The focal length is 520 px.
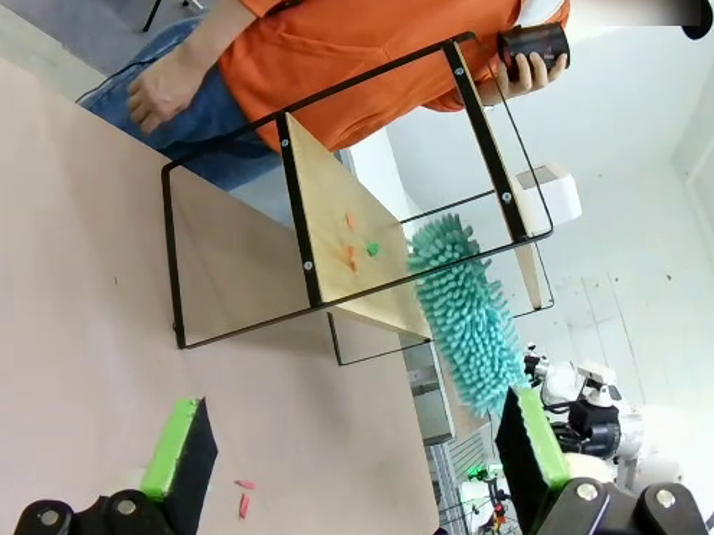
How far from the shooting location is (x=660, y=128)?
10.946ft

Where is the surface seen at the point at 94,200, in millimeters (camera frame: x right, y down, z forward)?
(-253, -66, 455)

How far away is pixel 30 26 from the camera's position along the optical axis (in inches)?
46.88

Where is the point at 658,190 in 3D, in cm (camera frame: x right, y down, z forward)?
(241.8, -62.7, 366.3)

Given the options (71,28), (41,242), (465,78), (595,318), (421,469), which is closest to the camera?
(41,242)

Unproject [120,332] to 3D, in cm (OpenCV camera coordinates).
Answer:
(-21.4, 5.9, 43.4)

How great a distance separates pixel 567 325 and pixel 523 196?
133.63 inches

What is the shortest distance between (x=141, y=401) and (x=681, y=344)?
3.750 metres

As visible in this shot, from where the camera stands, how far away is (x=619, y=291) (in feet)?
11.379

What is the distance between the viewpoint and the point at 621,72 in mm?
2824

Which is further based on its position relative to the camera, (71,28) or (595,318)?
(595,318)

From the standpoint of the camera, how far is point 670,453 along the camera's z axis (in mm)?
648

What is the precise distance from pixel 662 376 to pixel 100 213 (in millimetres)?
3685

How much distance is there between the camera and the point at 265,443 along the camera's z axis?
59.4 centimetres

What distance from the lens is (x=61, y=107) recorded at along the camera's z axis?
442 millimetres

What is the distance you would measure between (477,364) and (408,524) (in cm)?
51.2

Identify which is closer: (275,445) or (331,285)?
(331,285)

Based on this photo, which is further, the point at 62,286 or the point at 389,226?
the point at 389,226

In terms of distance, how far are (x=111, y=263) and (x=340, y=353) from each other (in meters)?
0.535

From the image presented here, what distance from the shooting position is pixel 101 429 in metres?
0.373

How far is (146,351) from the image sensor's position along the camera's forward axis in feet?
1.504

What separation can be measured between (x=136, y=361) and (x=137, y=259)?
0.109 metres

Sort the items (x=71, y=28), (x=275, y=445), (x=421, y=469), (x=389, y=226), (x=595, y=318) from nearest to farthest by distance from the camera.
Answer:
1. (x=275, y=445)
2. (x=389, y=226)
3. (x=421, y=469)
4. (x=71, y=28)
5. (x=595, y=318)
